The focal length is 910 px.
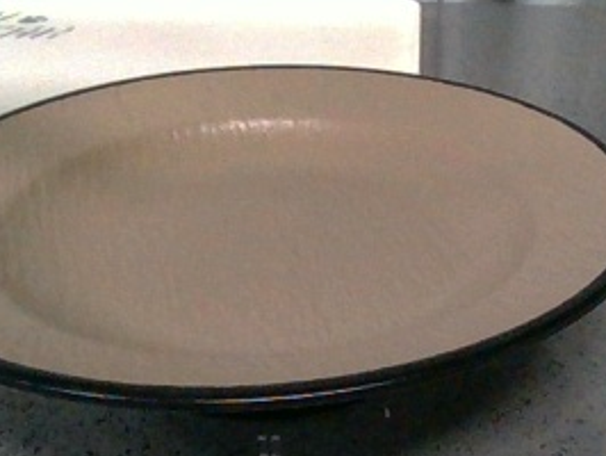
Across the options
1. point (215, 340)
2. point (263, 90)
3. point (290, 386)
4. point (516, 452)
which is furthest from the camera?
point (263, 90)

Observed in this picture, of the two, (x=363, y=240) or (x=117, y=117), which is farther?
(x=117, y=117)

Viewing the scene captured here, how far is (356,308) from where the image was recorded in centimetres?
27.1

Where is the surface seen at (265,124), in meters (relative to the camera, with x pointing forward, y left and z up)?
(0.358, 0.014, 0.040)

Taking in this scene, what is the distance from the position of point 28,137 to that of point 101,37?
1.037ft

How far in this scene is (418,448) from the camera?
237mm

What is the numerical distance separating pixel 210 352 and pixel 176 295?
1.29 inches

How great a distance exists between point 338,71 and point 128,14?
1.119 feet

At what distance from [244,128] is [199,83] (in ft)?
0.09

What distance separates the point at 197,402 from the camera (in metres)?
0.18

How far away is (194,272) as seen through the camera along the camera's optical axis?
0.958 feet

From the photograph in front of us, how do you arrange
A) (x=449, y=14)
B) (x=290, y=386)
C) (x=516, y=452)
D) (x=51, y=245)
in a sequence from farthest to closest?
1. (x=449, y=14)
2. (x=51, y=245)
3. (x=516, y=452)
4. (x=290, y=386)

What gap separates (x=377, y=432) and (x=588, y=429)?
5.8 cm

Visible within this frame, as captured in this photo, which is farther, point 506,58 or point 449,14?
point 449,14

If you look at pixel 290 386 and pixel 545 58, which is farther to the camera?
pixel 545 58

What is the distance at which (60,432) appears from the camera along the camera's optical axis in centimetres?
24.9

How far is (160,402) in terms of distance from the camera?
0.18m

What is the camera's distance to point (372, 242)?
30.0cm

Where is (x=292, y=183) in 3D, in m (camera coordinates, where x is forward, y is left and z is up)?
(0.339, 0.003, 0.016)

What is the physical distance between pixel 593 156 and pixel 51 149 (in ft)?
0.60

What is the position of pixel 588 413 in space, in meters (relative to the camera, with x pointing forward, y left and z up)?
(0.248, -0.081, -0.052)

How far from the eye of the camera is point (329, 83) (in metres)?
0.36

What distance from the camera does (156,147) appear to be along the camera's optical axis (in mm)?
342
